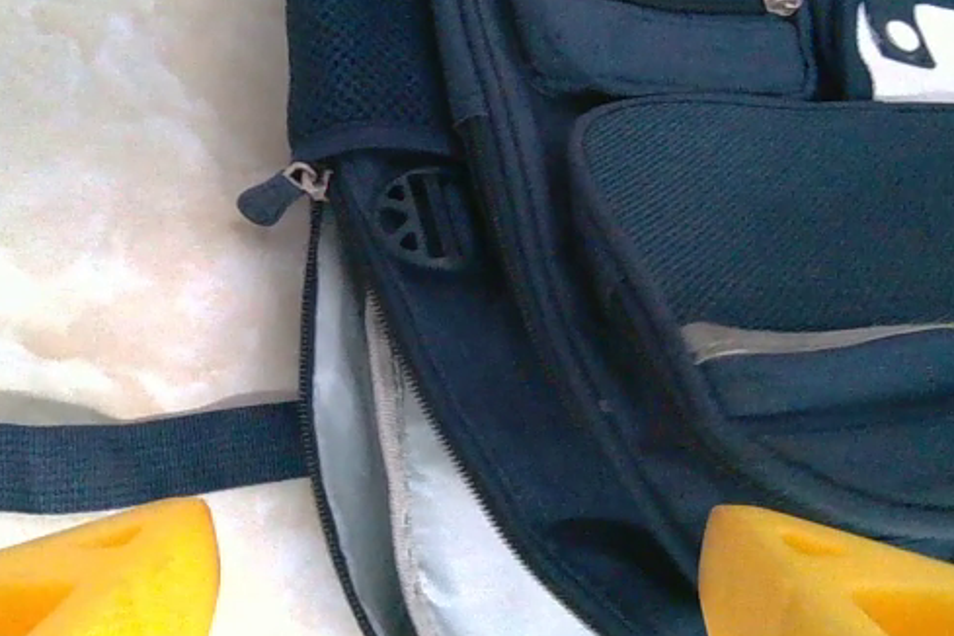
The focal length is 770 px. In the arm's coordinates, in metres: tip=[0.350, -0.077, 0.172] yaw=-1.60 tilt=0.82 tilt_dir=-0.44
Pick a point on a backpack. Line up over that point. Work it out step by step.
Backpack: at (720, 237)
Going straight down, the gripper lands at: (256, 505)
Error right in the picture ~ 0.096 m
Error up in the picture ~ 0.068 m
Picture right, in the arm's axes = (cos(yaw), sin(yaw)) = (cos(-1.60), sin(-1.60)) = (-0.029, -1.000)
Picture up, in the arm's axes = (-sin(yaw), cos(yaw)) = (1.000, -0.029)
Move = error right * picture right + error up * picture up = 0.096 * (-0.029, -1.000) + 0.068 * (1.000, -0.029) = (0.065, -0.098) m
Target = tip + move = (0.350, -0.077) + (0.065, -0.098) = (0.415, -0.175) m
Distance to move = sqrt(0.065**2 + (-0.098)**2) = 0.118 m
Already lined up (within 0.02 m)? 0.118 >= 0.02, so no
